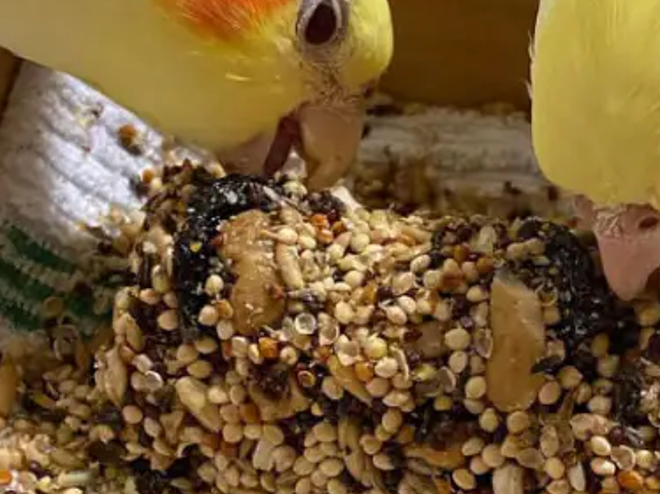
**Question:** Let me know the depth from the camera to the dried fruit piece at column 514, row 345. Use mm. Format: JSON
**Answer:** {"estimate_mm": 225}

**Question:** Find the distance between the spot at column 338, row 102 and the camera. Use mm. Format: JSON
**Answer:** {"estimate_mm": 255}

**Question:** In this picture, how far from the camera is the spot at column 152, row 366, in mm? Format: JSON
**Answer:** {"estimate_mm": 239}

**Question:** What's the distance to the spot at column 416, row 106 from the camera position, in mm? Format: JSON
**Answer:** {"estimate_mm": 292}

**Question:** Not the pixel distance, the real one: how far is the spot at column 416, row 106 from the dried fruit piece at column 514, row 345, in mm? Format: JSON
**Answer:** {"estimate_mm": 72}

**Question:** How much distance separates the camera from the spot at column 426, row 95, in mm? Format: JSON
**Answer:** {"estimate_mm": 293}

